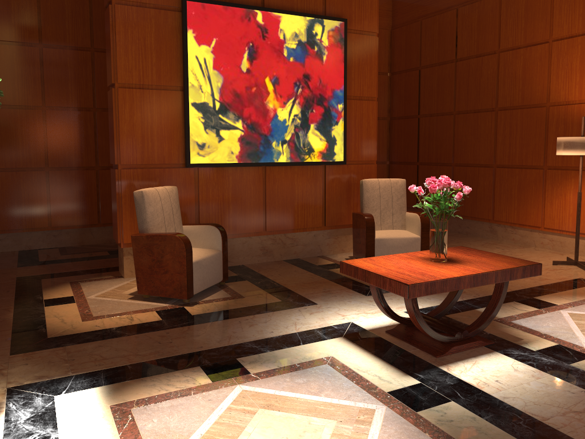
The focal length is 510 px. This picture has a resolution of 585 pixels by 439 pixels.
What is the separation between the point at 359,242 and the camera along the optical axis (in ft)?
18.9

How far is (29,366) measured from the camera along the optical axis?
3083mm

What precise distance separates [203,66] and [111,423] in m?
3.79

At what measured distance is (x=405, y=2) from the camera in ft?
28.9

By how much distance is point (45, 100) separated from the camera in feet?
21.8

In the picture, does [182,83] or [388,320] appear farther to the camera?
[182,83]

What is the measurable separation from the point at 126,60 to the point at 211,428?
380cm

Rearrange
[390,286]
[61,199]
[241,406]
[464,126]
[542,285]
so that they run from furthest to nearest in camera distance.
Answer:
[464,126] → [61,199] → [542,285] → [390,286] → [241,406]

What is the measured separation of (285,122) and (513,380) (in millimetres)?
3740

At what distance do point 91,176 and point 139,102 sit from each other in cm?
235

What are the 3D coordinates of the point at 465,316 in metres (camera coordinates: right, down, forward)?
(1.35, 0.92, 3.97)

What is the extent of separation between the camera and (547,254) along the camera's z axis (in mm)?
6302

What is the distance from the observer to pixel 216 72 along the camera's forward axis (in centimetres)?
537

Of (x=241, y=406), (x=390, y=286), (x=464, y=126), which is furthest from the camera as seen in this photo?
(x=464, y=126)

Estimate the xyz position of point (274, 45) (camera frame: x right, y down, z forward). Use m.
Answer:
(-0.20, -1.72, 5.65)

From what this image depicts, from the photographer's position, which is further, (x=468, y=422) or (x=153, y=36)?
(x=153, y=36)

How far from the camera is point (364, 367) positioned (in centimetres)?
305

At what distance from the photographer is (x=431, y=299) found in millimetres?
4442

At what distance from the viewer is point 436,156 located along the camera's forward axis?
8.27 m

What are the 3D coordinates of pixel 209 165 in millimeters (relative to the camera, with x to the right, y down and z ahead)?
(-889, -361, 5412)

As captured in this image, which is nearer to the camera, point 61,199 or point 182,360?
point 182,360

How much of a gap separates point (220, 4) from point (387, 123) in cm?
469

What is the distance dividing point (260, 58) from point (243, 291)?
101 inches
